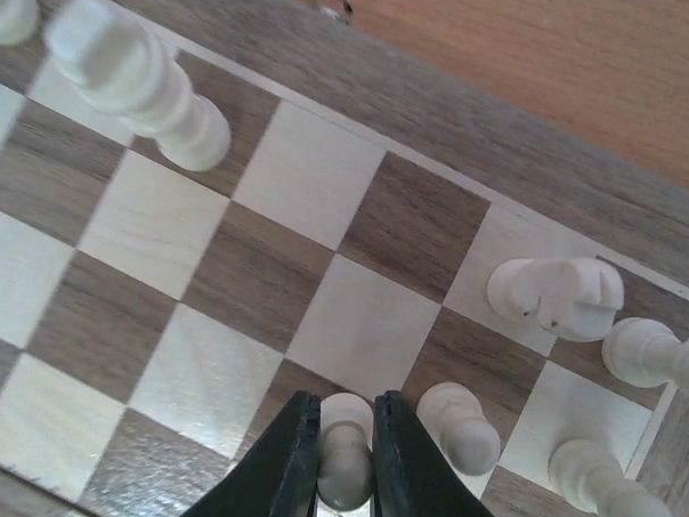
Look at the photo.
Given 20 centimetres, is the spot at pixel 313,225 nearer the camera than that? yep
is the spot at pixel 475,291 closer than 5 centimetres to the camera nope
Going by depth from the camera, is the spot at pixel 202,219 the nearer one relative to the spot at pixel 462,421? nope
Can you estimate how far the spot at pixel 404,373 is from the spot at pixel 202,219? 6.6 centimetres
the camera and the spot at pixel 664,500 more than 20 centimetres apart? nope
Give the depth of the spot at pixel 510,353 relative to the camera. 11.5 centimetres
